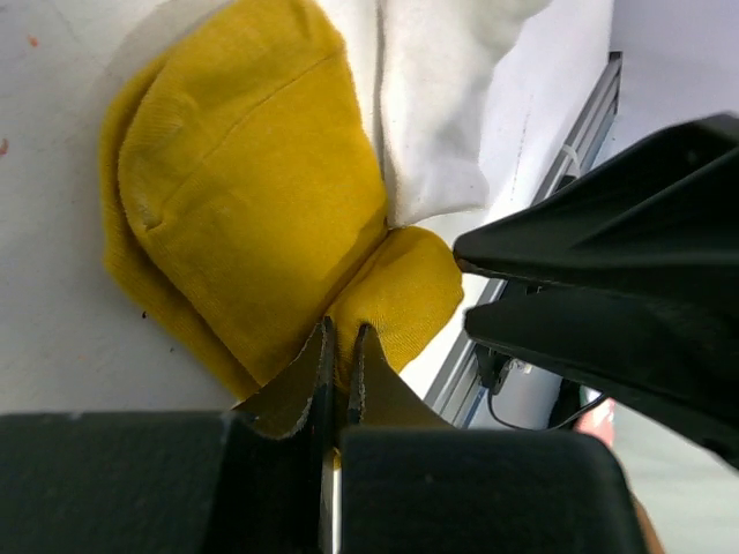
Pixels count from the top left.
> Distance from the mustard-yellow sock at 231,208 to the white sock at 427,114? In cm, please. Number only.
10.1
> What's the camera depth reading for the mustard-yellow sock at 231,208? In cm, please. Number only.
11.3
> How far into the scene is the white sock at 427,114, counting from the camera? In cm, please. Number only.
18.0
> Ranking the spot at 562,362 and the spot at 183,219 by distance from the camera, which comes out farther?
spot at 562,362
